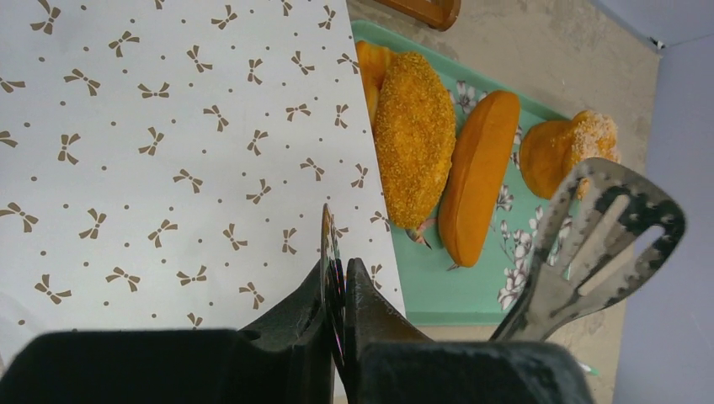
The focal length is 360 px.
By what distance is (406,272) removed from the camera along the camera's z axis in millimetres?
418

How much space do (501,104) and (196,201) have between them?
0.33 m

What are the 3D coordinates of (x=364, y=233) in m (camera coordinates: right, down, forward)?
(0.002, 0.020, 0.264)

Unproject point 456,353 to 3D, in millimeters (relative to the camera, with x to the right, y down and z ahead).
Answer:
(8, 13, 32)

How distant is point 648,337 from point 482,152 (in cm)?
57.7

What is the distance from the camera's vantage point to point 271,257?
0.800ft

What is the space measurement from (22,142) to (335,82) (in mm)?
188

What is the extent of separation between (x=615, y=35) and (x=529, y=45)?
0.769 ft

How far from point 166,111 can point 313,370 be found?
0.22 meters

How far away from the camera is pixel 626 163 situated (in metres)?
0.65

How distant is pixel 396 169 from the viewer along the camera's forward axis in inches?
12.84

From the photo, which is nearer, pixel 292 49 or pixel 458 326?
pixel 292 49

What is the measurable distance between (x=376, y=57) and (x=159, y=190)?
0.765ft

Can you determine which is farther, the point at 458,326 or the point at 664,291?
the point at 664,291

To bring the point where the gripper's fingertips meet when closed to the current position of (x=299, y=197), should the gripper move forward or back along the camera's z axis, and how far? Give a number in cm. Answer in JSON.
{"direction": "forward", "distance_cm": 10.5}

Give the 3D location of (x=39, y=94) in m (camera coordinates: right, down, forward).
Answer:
(-0.180, -0.062, 0.201)

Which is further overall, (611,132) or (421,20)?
(611,132)

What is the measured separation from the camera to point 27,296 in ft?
0.65

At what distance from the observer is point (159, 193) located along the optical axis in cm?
22.5

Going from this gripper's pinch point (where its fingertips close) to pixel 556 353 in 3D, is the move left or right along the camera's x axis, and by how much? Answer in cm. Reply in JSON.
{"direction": "right", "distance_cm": 2.5}

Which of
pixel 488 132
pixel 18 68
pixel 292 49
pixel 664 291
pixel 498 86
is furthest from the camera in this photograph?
pixel 664 291

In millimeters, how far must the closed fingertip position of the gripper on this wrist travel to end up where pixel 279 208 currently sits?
115

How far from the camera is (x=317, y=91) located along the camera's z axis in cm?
26.1

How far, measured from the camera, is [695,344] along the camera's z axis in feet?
2.03

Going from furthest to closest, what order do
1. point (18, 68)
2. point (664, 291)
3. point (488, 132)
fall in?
1. point (664, 291)
2. point (488, 132)
3. point (18, 68)

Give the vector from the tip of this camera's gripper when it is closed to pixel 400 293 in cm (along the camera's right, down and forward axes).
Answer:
(3.6, 4.2, 12.4)

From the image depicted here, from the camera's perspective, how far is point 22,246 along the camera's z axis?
19.7cm
